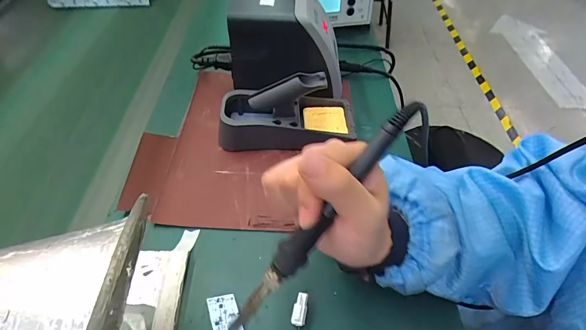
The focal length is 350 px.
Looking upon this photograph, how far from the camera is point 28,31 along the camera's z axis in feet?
2.339

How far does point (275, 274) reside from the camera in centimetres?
23.4

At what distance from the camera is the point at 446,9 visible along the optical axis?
91.22 inches

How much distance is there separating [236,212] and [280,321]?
122 mm

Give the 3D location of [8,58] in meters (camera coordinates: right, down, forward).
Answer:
(-0.555, -0.208, 0.690)

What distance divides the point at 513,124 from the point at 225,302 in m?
1.724

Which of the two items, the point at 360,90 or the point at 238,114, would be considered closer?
the point at 238,114

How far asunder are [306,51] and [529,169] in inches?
11.59

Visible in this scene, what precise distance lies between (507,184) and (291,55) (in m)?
0.301

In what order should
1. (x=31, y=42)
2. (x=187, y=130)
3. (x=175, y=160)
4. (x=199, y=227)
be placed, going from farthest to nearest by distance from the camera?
(x=31, y=42) > (x=187, y=130) > (x=175, y=160) > (x=199, y=227)

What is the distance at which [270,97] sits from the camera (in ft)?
1.375

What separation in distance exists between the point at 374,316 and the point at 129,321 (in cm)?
20.9

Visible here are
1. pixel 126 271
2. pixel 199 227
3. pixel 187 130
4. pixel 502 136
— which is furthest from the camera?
pixel 502 136

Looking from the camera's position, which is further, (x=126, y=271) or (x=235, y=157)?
(x=235, y=157)

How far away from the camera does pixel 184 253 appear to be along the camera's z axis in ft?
1.108

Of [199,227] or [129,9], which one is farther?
[129,9]

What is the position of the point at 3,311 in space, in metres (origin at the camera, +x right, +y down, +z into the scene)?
(-0.120, 0.060, 0.146)

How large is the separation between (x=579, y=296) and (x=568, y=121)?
1.784 metres

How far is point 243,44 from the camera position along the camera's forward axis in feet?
1.519

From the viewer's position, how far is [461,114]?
160.5cm

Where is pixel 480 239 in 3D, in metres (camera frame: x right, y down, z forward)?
(0.158, 0.063, 0.297)

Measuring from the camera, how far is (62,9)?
778mm

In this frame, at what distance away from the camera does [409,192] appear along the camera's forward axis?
0.943 feet
